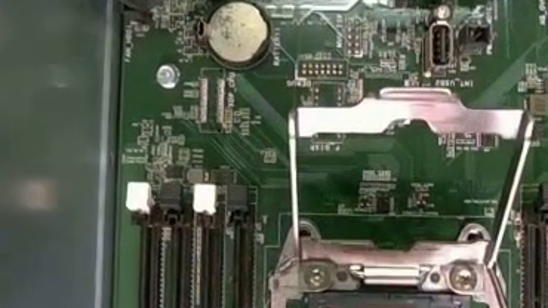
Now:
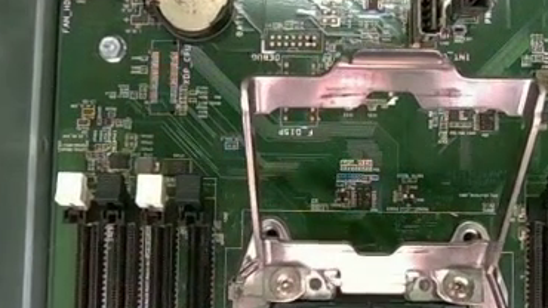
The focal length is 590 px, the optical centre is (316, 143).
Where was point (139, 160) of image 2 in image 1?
[191, 171]
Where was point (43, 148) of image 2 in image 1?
[110, 161]
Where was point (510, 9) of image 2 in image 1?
[508, 41]
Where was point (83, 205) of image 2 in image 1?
[148, 209]
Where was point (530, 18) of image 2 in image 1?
[526, 49]
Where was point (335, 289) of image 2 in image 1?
[359, 281]
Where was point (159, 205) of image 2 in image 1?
[212, 210]
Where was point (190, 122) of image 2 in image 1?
[234, 138]
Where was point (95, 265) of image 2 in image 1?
[155, 261]
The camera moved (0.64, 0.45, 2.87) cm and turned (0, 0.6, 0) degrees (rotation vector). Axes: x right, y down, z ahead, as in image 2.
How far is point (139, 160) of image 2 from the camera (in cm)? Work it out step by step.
In image 1: (191, 171)
Lens distortion: small
Corrected for the turn = (191, 171) rotated by (0, -0.6, 0) degrees = (185, 171)
Shift in x = 185 - 139 = 46 px
Pixels from centre = 185 - 316 = -131 px
Depth = (focal length * move right - pixels from centre * move ahead) / shift = (590 * 0.64 - (-131) * 2.87) / 46 = (377.6 - (-375.97)) / 46 = 753.57 / 46 = 16.4 cm
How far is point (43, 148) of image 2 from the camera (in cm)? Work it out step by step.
In image 1: (110, 161)
Lens distortion: small
Corrected for the turn = (110, 161) rotated by (0, -0.6, 0) degrees = (103, 161)
Shift in x = 103 - 43 = 60 px
Pixels from centre = 103 - 316 = -213 px
Depth = (focal length * move right - pixels from centre * move ahead) / shift = (590 * 0.64 - (-213) * 2.87) / 60 = (377.6 - (-611.31)) / 60 = 988.91 / 60 = 16.5 cm
